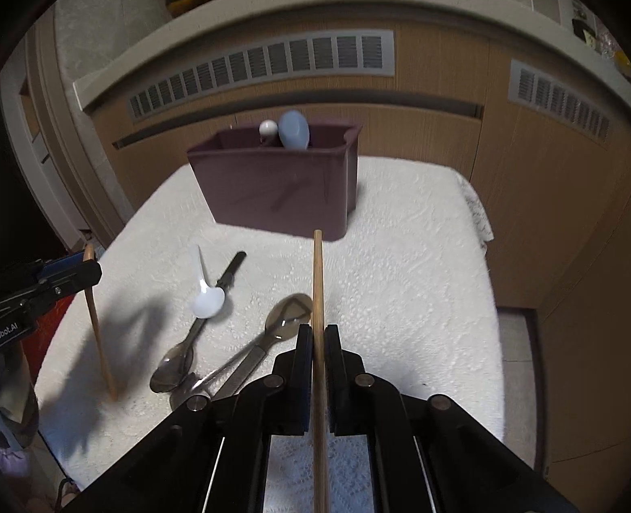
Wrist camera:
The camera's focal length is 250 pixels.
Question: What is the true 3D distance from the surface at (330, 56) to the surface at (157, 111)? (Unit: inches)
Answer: 15.6 inches

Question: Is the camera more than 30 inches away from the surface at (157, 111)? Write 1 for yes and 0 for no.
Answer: 0

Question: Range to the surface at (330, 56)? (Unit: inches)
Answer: 11.7 inches

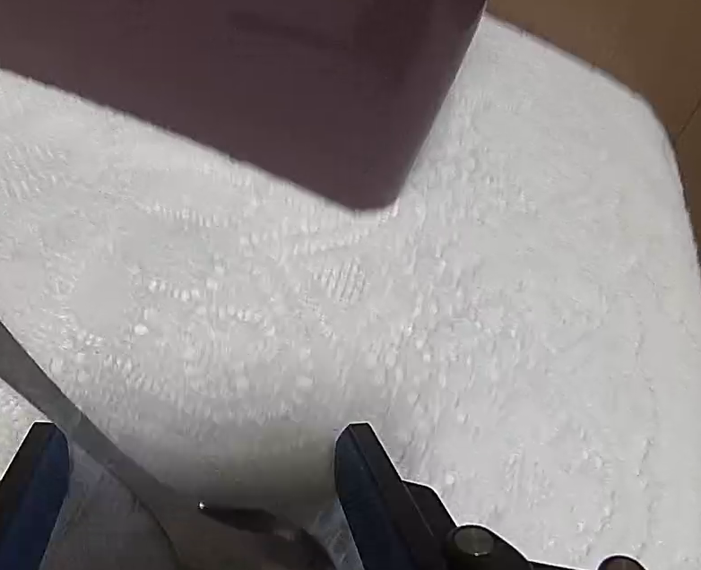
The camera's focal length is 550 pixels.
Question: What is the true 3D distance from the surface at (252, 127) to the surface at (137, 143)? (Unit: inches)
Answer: 1.7 inches

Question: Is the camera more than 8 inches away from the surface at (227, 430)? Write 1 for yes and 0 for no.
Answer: 0

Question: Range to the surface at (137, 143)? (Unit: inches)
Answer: 6.9 inches

